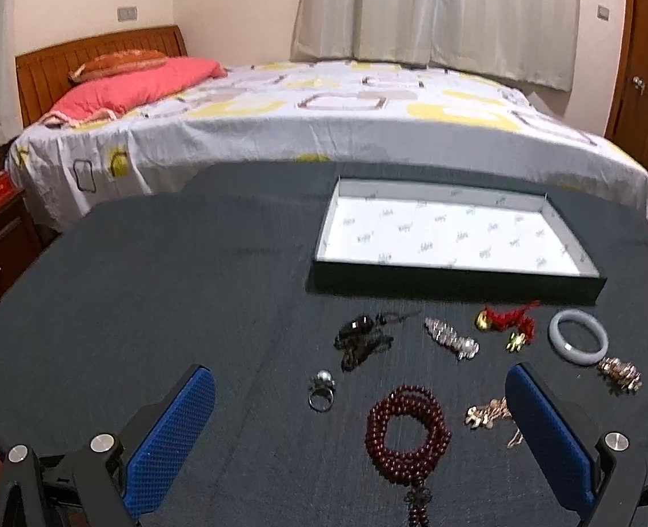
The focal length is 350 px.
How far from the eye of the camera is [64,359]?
0.277 metres

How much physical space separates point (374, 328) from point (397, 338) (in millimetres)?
22

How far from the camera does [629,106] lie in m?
1.453

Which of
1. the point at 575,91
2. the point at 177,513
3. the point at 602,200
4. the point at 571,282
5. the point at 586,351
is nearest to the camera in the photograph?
the point at 177,513

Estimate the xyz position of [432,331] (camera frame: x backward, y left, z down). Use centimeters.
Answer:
(-29.8, -9.5, 6.1)

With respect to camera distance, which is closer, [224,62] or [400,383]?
[400,383]

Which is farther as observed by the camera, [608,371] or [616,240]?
[616,240]

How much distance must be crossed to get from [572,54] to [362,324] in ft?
7.162

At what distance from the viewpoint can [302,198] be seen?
52.1cm

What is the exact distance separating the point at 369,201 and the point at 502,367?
1.016ft

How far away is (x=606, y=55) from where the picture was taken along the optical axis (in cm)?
135.1

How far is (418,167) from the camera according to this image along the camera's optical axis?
2.138 feet

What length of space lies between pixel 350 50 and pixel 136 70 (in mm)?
1177

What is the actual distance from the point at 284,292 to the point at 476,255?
225 millimetres

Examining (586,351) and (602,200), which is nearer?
(586,351)

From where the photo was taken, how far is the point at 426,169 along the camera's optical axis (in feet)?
2.117

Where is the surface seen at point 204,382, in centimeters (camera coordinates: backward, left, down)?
(-10.6, 4.0, 3.8)

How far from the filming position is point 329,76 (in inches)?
51.13

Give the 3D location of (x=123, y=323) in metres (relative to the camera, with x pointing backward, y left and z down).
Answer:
(-0.321, 0.211, 0.060)

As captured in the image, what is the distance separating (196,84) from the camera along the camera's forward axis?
4.572ft

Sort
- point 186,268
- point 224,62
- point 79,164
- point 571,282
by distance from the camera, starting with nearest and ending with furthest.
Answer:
point 571,282 < point 186,268 < point 79,164 < point 224,62

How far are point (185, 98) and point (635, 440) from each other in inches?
54.69

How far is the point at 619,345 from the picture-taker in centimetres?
26.0
